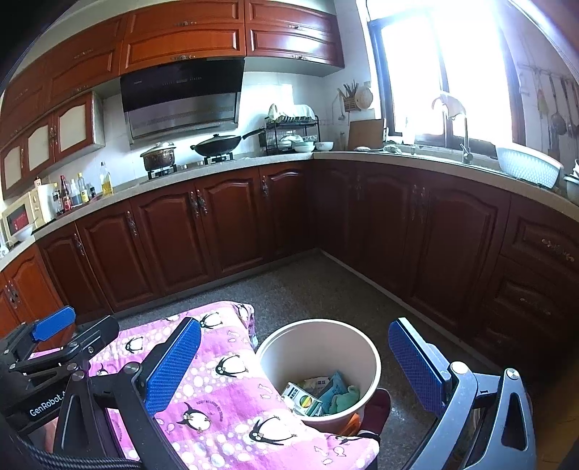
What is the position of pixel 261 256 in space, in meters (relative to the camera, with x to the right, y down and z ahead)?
(-0.210, -0.008, 1.539)

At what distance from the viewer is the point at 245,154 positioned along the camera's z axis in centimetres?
172.6

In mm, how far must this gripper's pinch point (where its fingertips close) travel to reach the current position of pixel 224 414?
245

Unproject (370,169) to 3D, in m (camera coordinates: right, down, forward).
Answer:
(0.400, -0.451, 1.028)

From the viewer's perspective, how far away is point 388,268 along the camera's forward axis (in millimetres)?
1137

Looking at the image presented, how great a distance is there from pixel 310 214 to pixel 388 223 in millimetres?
677

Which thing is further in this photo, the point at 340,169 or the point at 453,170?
the point at 340,169

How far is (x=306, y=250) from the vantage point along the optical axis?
1.717m

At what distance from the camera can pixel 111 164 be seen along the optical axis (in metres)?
1.186

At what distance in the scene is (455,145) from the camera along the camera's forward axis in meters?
0.990

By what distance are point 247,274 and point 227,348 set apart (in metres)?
1.186

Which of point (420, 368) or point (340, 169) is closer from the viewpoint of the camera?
point (420, 368)

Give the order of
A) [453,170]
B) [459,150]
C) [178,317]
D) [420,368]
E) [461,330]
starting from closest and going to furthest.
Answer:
1. [420,368]
2. [178,317]
3. [453,170]
4. [461,330]
5. [459,150]

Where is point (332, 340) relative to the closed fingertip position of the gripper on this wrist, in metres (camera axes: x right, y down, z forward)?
(0.103, 0.176, 0.408)

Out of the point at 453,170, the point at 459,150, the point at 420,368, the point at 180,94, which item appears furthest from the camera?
the point at 180,94

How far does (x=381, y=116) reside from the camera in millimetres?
1420

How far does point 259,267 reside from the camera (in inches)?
61.76

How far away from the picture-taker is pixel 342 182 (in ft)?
4.116

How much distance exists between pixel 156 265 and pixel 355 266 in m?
1.259

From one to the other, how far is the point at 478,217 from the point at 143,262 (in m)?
1.679

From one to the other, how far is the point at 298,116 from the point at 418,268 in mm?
1476

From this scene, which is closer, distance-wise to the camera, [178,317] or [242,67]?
[178,317]

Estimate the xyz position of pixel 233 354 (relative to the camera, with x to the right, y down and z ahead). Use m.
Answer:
(-0.101, 0.172, 0.358)

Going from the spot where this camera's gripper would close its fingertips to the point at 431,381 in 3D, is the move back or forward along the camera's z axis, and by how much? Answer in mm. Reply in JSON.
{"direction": "back", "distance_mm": 63}

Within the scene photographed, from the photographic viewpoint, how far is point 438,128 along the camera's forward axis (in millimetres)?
1072

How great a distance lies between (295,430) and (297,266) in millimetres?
1441

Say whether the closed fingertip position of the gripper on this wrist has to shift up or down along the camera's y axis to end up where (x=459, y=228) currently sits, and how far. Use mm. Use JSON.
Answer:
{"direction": "up", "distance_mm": 150}
